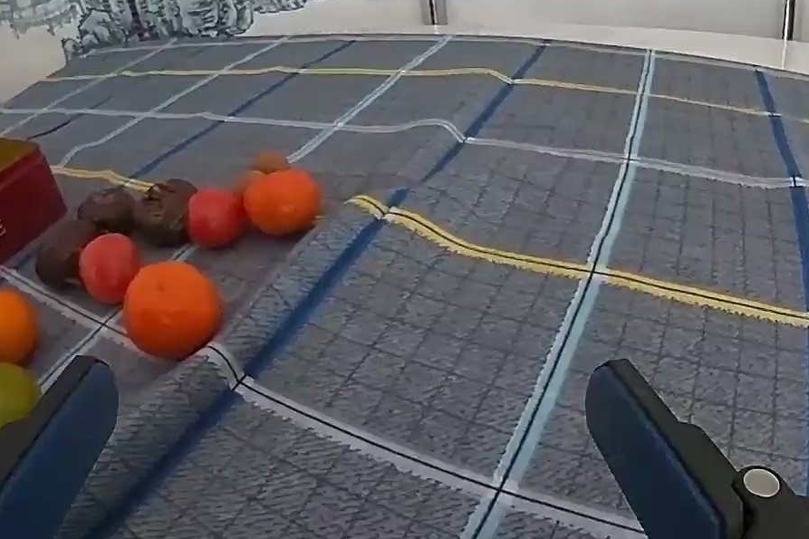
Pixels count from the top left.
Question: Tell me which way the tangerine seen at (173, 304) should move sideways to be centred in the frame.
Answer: right

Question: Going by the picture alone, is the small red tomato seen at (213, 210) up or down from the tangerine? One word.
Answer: up

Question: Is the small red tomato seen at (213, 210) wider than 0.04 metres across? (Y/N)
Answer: N

